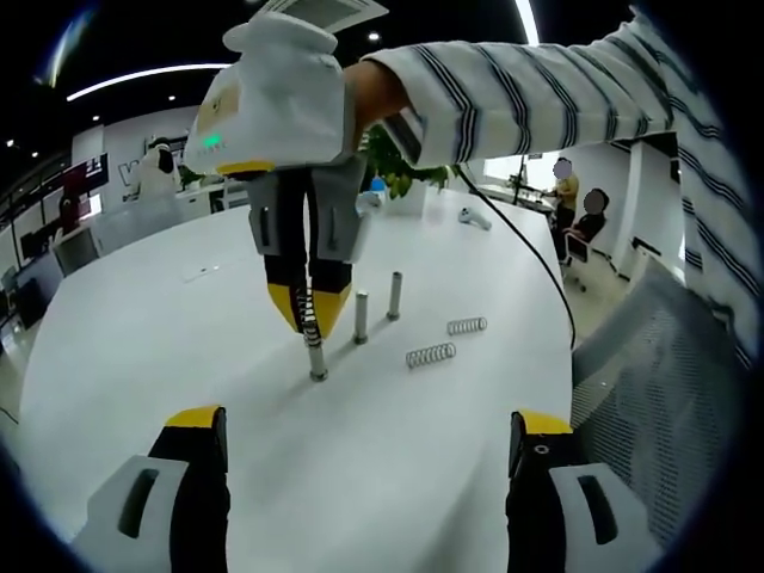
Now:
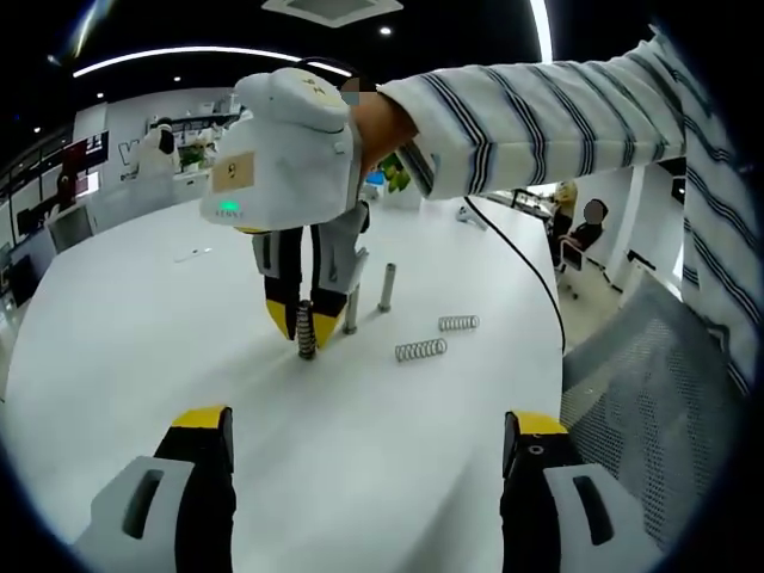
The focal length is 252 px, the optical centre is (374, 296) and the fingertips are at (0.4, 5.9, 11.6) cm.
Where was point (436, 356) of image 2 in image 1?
[446, 360]
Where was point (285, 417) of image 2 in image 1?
[296, 430]
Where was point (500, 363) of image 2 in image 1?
[509, 363]
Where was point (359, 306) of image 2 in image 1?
[369, 314]
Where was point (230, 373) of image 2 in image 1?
[239, 387]
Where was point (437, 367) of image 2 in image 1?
[446, 371]
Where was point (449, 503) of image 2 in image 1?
[458, 511]
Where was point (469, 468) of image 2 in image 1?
[477, 475]
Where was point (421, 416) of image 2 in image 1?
[433, 421]
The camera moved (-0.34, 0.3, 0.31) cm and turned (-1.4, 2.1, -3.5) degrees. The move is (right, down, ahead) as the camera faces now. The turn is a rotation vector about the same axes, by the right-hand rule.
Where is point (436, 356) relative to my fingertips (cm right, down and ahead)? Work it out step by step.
Same point in image 1: (446, 360)
Lens distortion: small
Corrected for the turn = (446, 360) rotated by (1.4, -2.1, 3.5) degrees = (432, 357)
Parallax in x = 432 - 436 = -4 px, too small to triangulate
Depth ≈ 24.8 cm
Right of the camera ≈ 6.3 cm
Down from the camera ≈ 6.1 cm
Offset = (right, down, depth) - fingertips = (6.3, 6.1, 24.8) - (0.4, 5.9, 11.6) = (5.9, 0.2, 13.2) cm
Would closing now pinch that exact spot? no
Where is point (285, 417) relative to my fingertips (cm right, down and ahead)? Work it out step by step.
Same point in image 1: (296, 430)
Lens distortion: too large to triangulate
Depth ≈ 16.8 cm
Right of the camera ≈ -6.7 cm
Down from the camera ≈ 9.2 cm
Offset = (right, down, depth) - fingertips = (-6.7, 9.2, 16.8) - (0.4, 5.9, 11.6) = (-7.1, 3.3, 5.2) cm
Would closing now pinch that exact spot? no
